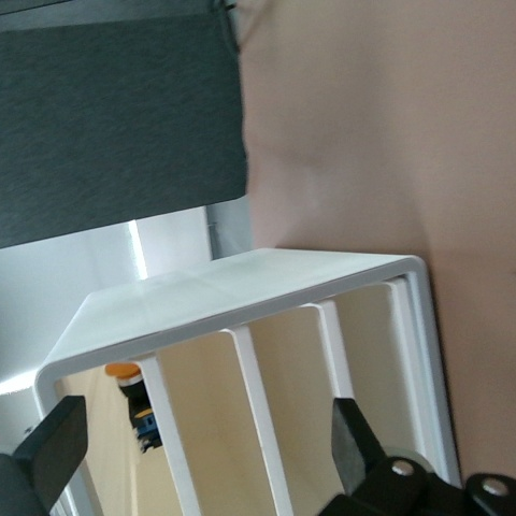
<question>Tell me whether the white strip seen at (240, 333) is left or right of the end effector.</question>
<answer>I'm going with right.</answer>
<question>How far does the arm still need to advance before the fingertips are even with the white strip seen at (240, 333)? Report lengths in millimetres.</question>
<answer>I'd say 124mm.</answer>
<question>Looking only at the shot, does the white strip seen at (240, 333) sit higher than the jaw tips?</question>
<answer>Yes.</answer>
